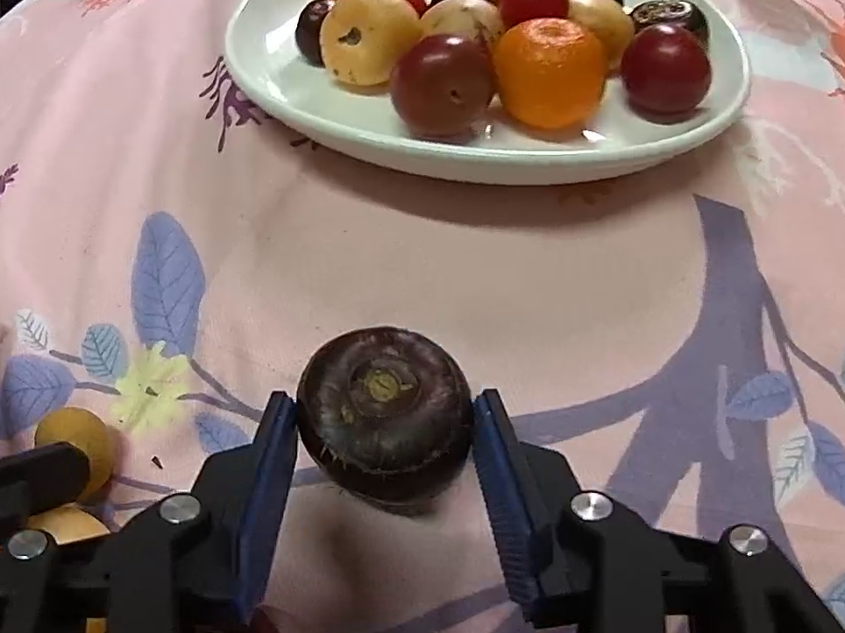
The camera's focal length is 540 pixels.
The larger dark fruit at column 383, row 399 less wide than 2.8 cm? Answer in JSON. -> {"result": false}
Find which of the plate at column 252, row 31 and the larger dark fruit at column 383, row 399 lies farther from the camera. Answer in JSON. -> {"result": "plate"}
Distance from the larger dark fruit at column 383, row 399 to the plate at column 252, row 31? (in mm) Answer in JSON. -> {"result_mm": 207}
